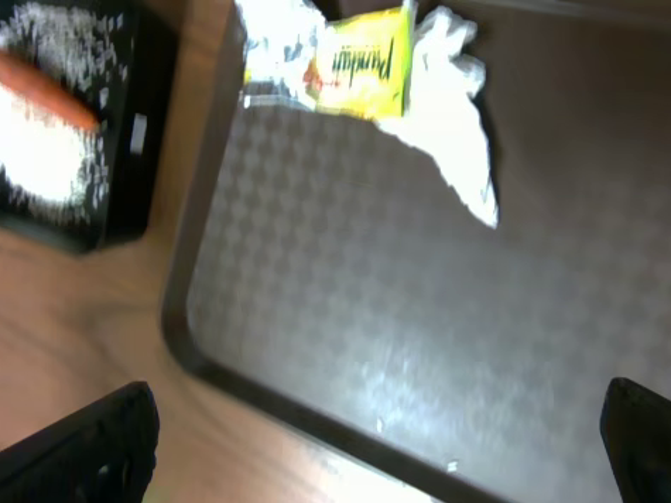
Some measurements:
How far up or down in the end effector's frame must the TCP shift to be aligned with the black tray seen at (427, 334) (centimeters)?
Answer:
9 down
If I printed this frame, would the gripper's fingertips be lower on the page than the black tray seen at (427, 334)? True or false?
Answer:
True
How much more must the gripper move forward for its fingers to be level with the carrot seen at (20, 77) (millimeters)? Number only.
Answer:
301
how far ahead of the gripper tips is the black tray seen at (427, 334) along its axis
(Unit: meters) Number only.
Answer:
0.16
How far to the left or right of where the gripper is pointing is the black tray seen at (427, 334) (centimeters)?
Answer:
3 to the right
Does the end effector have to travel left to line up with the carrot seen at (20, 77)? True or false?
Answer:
True
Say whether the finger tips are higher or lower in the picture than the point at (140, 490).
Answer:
Higher
